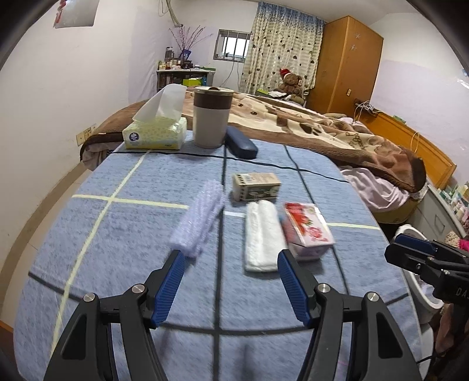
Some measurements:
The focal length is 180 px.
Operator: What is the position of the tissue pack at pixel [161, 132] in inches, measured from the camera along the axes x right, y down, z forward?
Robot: (-5.7, -5.9, 13.1)
